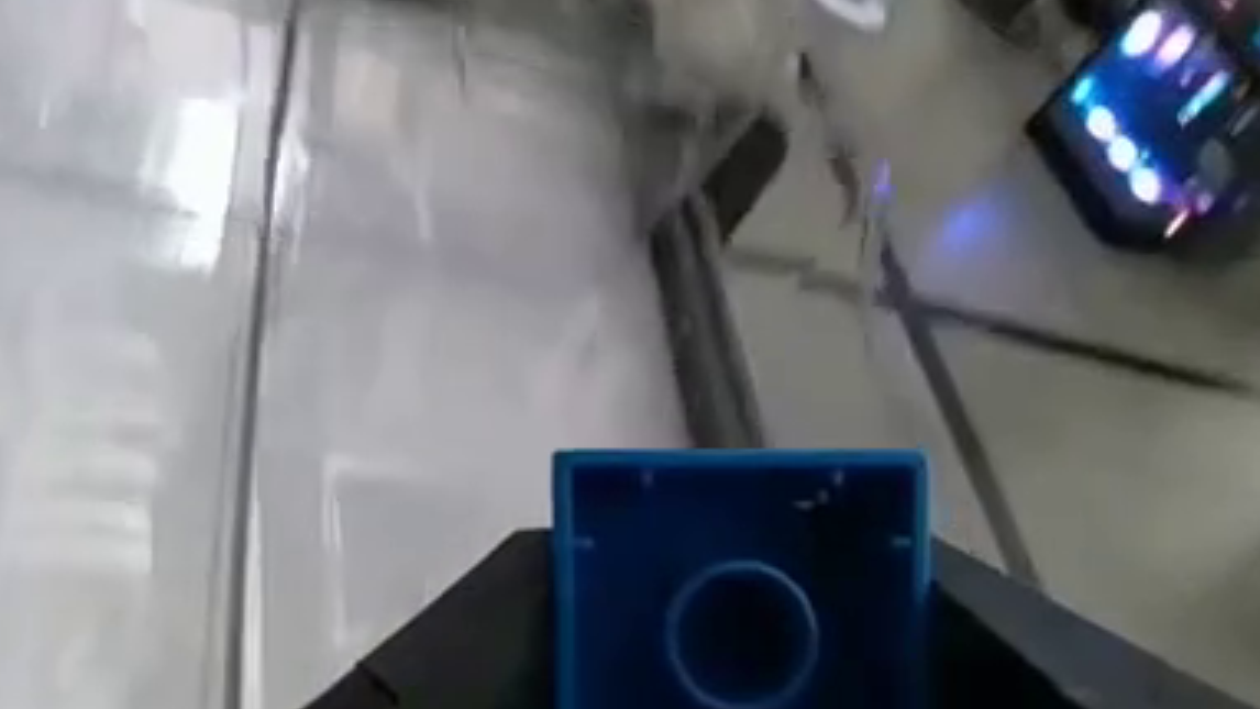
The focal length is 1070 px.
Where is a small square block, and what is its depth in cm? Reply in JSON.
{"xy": [740, 638], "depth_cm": 9.1}
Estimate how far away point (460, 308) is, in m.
0.355
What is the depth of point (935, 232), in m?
2.499
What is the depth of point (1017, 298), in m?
2.486
